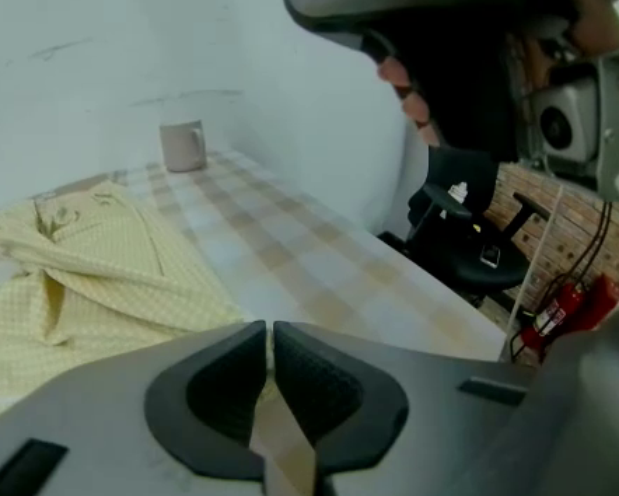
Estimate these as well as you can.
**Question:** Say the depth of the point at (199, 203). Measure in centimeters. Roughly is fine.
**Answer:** 25

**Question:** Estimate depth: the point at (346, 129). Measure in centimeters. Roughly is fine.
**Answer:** 71

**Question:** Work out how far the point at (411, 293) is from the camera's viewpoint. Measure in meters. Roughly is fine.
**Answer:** 0.18

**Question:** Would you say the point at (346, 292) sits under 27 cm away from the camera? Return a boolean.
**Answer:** True

